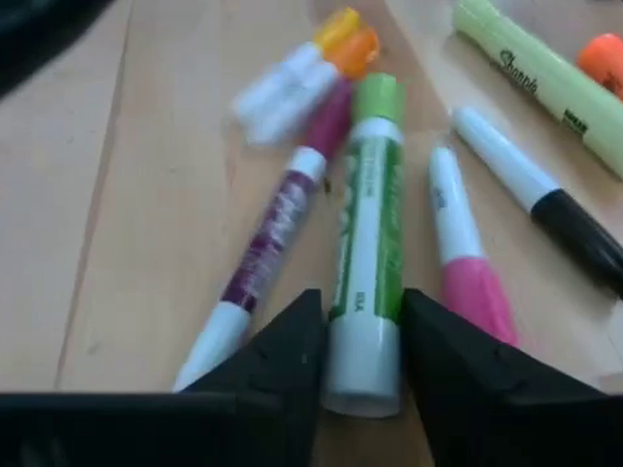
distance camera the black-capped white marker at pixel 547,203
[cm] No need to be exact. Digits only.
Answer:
13
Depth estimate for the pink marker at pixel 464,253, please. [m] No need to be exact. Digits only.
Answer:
0.11
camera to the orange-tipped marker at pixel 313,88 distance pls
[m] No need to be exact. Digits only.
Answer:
0.16
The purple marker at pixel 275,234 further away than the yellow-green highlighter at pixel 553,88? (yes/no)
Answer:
No.
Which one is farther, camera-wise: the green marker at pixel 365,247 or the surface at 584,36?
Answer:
surface at 584,36
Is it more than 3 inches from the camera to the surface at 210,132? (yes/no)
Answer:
Yes.
